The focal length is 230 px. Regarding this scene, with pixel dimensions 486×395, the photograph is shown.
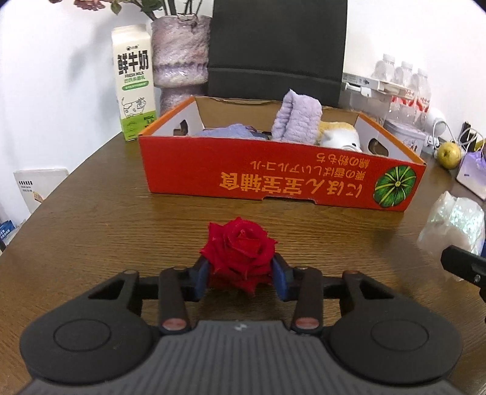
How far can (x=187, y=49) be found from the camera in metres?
0.336

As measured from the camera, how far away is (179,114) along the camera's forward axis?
1.033 ft

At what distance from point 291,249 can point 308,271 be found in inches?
3.52

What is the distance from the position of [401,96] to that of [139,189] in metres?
0.504

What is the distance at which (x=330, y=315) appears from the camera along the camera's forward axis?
0.448 ft

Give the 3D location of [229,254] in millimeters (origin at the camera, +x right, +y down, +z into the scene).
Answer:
(-7, 32, 137)

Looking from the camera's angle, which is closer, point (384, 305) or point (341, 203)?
point (384, 305)

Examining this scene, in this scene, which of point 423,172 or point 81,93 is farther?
point 81,93

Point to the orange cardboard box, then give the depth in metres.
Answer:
(273, 173), 0.222 metres

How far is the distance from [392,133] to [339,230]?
0.357m

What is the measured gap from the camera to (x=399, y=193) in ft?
0.732

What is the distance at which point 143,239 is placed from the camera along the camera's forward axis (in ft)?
0.636

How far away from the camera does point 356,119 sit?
15.19 inches

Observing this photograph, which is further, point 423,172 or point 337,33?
point 337,33

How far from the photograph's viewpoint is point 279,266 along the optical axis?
4.85 inches

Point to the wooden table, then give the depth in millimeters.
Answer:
(91,219), 211 millimeters

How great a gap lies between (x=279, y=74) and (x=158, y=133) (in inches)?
10.33

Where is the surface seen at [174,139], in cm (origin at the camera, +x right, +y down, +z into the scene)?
(-6.4, -6.1, 20.5)

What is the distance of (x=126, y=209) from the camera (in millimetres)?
228
